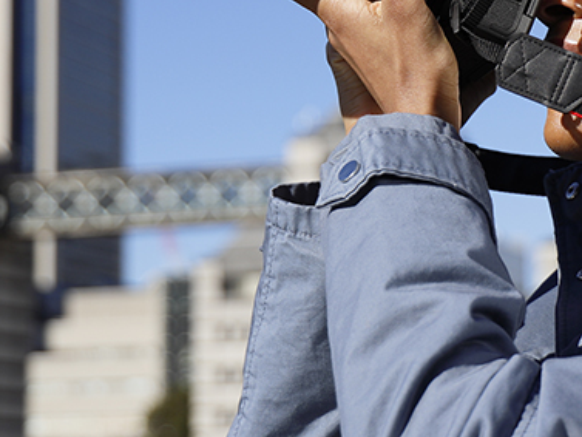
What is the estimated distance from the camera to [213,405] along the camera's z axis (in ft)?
238

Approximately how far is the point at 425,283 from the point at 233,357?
71151 mm

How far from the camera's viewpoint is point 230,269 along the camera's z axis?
77.1 metres

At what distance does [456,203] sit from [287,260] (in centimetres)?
21

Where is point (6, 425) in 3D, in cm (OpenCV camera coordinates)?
(-1366, 995, 7308)

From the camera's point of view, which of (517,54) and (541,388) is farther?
(517,54)

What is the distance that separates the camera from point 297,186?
4.24 ft

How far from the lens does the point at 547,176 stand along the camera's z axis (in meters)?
1.50

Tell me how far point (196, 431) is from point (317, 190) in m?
73.1

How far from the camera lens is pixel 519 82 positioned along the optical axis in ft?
4.53

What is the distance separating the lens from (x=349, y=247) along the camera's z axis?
1.12 m

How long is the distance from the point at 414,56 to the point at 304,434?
0.35 meters

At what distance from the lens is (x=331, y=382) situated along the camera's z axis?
1.31 m

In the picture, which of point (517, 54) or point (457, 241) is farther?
point (517, 54)

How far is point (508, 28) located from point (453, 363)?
0.50m

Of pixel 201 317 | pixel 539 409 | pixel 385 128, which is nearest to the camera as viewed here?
pixel 539 409

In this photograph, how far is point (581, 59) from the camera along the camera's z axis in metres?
1.36

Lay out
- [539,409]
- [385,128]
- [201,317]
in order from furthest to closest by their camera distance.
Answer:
[201,317], [385,128], [539,409]

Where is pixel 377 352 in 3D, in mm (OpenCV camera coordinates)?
(60, 93, 1038)

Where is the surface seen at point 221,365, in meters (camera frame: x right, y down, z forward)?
(-3.31, 7.03, 72.21)

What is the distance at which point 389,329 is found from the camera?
1.04 m

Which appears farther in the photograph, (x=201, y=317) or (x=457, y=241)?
(x=201, y=317)

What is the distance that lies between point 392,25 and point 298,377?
32cm
